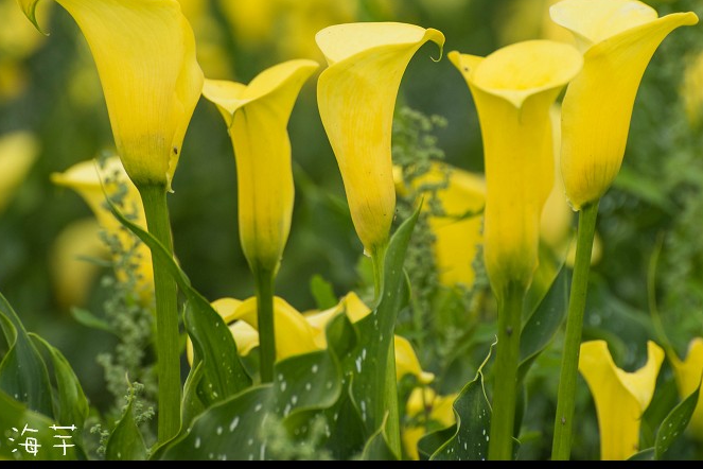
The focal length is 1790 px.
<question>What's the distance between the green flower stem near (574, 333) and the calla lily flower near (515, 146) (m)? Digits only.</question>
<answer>0.087</answer>
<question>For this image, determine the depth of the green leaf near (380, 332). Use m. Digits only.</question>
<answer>0.799</answer>
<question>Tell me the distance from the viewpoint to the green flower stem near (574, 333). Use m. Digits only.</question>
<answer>0.795</answer>
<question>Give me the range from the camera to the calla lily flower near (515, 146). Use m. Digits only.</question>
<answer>0.794</answer>
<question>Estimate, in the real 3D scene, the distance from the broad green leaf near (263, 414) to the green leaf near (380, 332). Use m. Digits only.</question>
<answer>0.063</answer>
